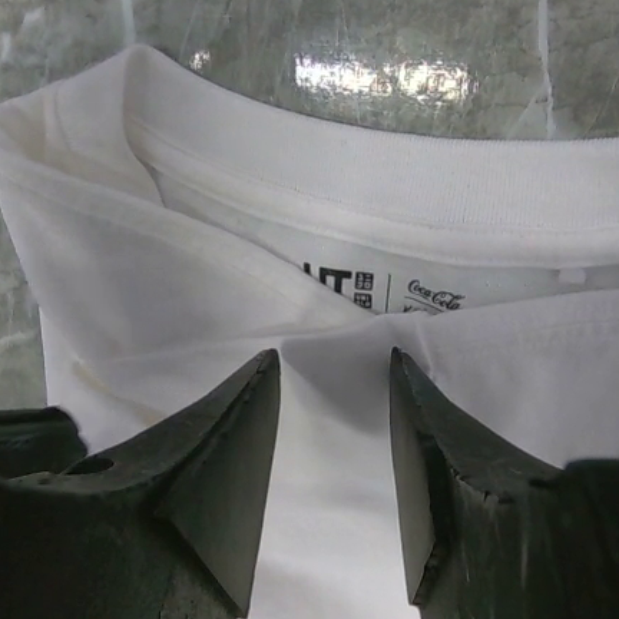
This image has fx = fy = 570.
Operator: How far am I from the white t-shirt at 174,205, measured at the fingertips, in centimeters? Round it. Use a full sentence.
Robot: The white t-shirt at 174,205 lies roughly 7 cm from the fingertips.
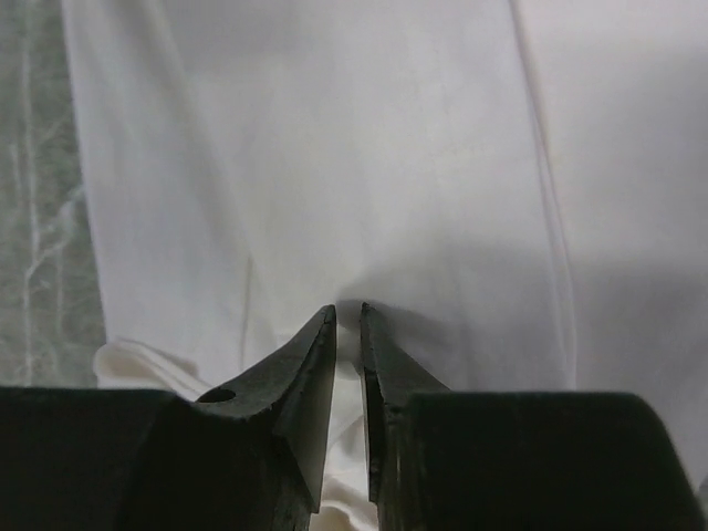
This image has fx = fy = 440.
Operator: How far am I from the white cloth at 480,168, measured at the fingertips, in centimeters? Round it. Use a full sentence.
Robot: The white cloth at 480,168 lies roughly 7 cm from the fingertips.
